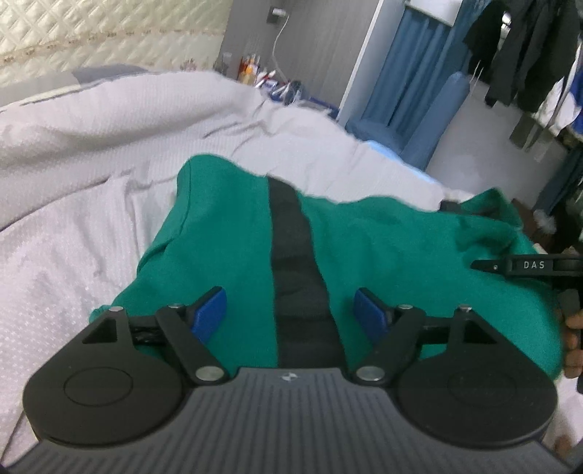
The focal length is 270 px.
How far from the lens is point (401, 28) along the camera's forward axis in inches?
59.56

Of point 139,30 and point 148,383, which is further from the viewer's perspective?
point 139,30

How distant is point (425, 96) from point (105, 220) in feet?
6.911

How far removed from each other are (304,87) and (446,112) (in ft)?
2.538

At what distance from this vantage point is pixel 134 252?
0.235m

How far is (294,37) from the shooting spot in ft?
3.829

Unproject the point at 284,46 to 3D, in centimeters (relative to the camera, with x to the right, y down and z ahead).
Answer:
(-4.2, -96.4, 121.5)

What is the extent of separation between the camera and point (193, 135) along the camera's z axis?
1.438 feet

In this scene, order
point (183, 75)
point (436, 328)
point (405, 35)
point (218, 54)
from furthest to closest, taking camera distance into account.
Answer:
point (405, 35), point (218, 54), point (183, 75), point (436, 328)

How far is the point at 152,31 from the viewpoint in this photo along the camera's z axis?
569 mm

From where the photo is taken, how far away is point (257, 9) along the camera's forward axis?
963 mm

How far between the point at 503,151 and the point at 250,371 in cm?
234.8

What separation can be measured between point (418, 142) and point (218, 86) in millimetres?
1147

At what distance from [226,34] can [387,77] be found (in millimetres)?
1373

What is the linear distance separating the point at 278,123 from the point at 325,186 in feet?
0.690

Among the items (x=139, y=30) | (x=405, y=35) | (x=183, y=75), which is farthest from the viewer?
(x=405, y=35)

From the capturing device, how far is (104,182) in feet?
0.994

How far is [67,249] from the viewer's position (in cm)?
19.8

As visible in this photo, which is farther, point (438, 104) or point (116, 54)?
point (438, 104)

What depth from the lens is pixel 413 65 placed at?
1.644 metres

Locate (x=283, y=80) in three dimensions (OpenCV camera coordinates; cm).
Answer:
(-4.7, -78.1, 128.6)

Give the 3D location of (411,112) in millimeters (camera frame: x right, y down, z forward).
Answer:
(915, -892, 1828)

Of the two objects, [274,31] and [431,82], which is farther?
[431,82]
